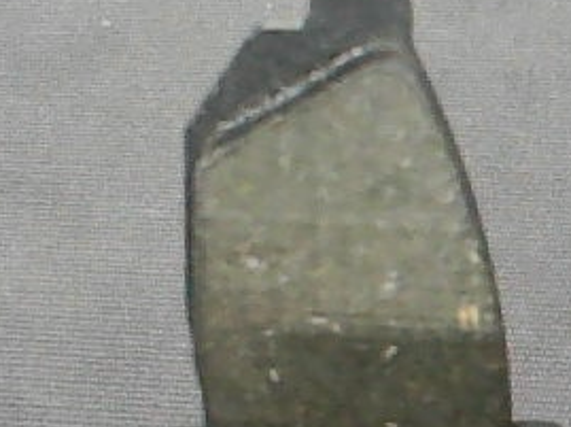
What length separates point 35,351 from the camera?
384 mm

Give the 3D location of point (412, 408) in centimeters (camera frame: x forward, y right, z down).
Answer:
(11.6, 1.4, 2.2)

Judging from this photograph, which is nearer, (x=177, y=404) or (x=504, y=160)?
(x=177, y=404)

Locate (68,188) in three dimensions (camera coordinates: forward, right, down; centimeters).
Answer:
(42.5, -8.5, -1.0)

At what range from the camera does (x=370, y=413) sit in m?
0.12

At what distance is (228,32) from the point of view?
463mm

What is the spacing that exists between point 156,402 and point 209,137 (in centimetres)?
26.0

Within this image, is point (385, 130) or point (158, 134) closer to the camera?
point (385, 130)

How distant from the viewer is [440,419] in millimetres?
116

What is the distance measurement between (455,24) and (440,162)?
13.45 inches

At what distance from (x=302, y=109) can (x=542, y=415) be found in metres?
0.25

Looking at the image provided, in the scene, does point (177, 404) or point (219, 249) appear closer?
point (219, 249)

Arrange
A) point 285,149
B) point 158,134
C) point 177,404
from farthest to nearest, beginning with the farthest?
point 158,134 → point 177,404 → point 285,149

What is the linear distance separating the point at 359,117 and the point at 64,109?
0.35m

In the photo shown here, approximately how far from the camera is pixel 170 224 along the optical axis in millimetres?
407

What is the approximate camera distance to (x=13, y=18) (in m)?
0.49

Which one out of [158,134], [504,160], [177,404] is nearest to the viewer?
[177,404]

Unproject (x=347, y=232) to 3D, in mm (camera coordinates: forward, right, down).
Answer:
(115, 7, 2)

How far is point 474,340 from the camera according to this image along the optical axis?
0.12 metres

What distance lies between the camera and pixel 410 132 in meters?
0.12

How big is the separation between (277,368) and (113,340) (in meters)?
0.27

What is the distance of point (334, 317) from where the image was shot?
4.52 inches

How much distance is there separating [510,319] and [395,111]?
0.845ft
